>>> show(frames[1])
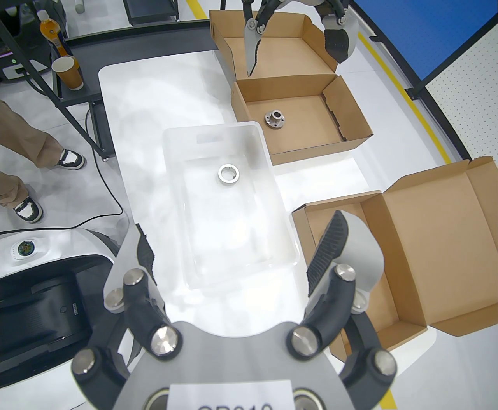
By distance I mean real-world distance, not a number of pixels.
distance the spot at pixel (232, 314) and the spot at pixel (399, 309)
About 40.1 centimetres.
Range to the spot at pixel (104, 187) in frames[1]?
About 101.8 centimetres.
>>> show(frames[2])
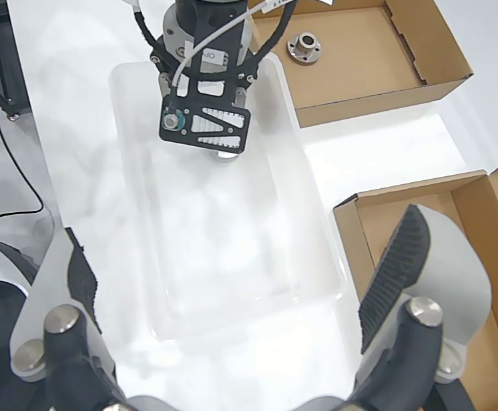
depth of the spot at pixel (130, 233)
About 39.6 centimetres.
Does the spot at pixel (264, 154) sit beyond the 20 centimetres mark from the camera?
Yes.
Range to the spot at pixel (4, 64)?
About 100.7 centimetres.
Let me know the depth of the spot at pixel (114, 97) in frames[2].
About 35.6 centimetres.
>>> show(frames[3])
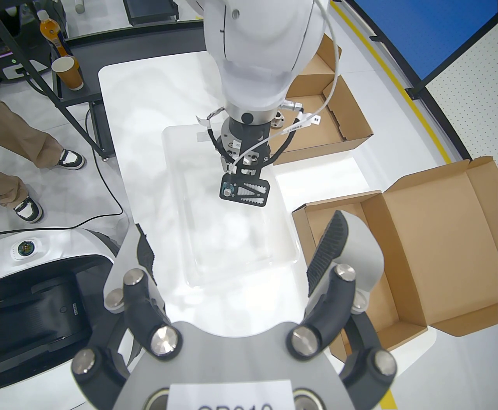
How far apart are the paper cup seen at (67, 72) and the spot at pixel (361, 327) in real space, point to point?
About 97.3 centimetres.
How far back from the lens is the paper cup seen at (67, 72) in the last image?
About 58.6 centimetres.
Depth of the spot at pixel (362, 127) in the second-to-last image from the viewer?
About 48.9 centimetres.
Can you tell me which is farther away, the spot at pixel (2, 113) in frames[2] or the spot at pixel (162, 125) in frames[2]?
The spot at pixel (2, 113) in frames[2].
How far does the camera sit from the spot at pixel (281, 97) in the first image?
About 54.2 centimetres.
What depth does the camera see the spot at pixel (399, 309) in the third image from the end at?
About 42.4 centimetres.
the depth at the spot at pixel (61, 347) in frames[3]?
About 55.3 centimetres.
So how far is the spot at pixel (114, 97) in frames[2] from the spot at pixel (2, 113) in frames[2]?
About 98.3 centimetres.
